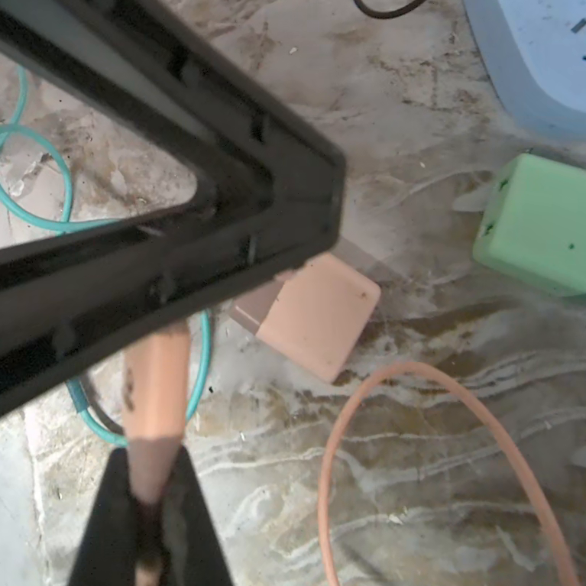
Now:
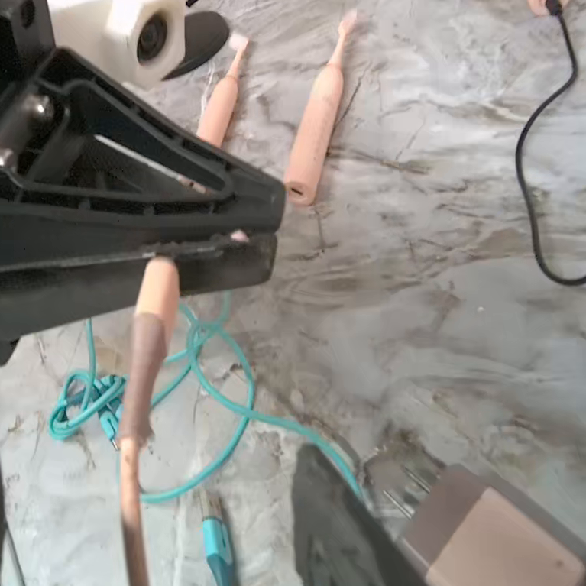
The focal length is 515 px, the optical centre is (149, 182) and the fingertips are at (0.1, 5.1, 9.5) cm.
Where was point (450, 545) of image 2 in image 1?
[278, 301]
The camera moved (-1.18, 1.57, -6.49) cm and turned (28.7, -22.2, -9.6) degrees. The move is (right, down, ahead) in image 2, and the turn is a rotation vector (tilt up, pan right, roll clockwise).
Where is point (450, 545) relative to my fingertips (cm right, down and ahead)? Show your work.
Match in image 1: (278, 301)
Lens distortion: small
With the camera's turn undone = (278, 301) rotated by (-28.7, 22.2, 9.6) degrees = (567, 788)
Parallax in y = 788 - 545 = 243 px
Pixels from centre = 788 - 182 = 606 px
Depth = (focal length * move down - pixels from centre * move ahead) / parallax = (515 * 1.57 - 606 * (-6.49)) / 243 = (808.55 - (-3932.94)) / 243 = 4741.49 / 243 = 19.5 cm
Right of the camera: about 11.4 cm
Down from the camera: about 12.8 cm
Offset = (right, down, depth) - fingertips = (11.4, 12.8, 19.5) - (0.1, 5.1, 9.5) = (11.3, 7.7, 10.0) cm
Between the fingers? no
